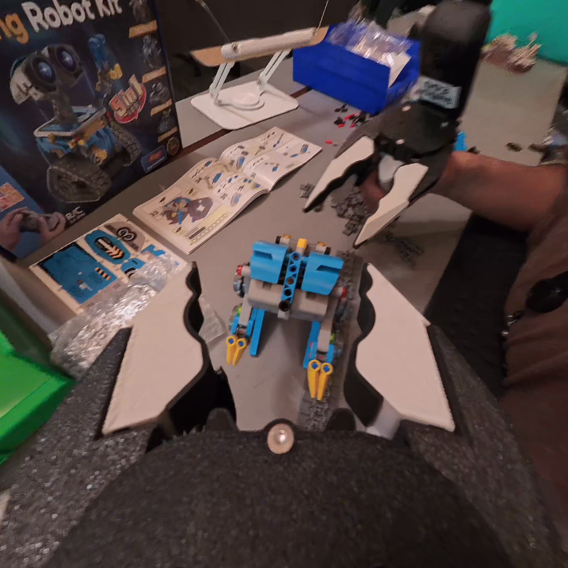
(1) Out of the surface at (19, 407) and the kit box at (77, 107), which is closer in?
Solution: The surface at (19, 407) is nearer.
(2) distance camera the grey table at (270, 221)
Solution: That's 15.4 inches.
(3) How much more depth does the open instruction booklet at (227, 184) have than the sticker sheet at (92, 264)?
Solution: 3.2 inches.
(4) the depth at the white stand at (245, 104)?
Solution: The camera is 22.2 inches from the white stand at (245, 104).
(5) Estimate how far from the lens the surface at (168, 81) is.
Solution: 14.5 inches from the camera.
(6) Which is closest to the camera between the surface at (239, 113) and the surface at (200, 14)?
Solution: The surface at (200, 14) is nearer the lens.
